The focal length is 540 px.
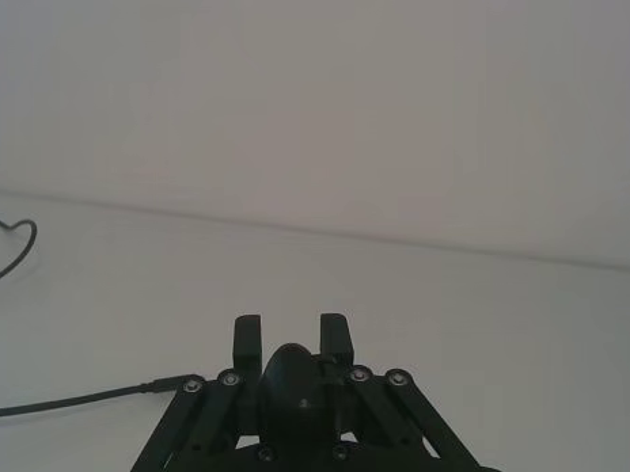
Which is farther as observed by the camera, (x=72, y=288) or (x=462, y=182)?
(x=462, y=182)

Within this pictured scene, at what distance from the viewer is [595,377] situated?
0.424m

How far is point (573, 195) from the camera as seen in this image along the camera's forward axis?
562mm

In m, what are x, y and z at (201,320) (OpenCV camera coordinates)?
(-0.095, 0.071, 0.439)

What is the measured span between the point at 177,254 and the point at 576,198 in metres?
0.408

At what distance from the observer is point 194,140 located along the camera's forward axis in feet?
1.965

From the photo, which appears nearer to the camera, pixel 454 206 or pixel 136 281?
pixel 136 281

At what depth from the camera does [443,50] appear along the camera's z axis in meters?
0.513

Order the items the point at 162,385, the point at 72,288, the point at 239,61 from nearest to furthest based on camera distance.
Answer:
1. the point at 162,385
2. the point at 72,288
3. the point at 239,61

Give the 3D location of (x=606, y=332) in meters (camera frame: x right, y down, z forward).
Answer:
(0.247, 0.083, 0.474)

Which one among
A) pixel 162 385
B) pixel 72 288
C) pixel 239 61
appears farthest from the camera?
pixel 239 61

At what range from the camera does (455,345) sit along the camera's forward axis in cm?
44.1

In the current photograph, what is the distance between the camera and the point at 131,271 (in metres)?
0.491

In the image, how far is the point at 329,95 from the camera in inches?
21.67

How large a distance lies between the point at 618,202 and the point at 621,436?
0.267 metres

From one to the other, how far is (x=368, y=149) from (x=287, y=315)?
213 millimetres

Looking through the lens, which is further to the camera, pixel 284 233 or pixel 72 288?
pixel 284 233

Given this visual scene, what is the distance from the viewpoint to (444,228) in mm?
599

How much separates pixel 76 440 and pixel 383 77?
416 mm

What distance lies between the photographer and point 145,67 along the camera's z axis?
568 mm

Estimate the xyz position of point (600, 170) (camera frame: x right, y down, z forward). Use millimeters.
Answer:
(279, -65, 545)

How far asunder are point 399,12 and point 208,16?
0.190 metres

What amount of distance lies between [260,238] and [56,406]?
273mm
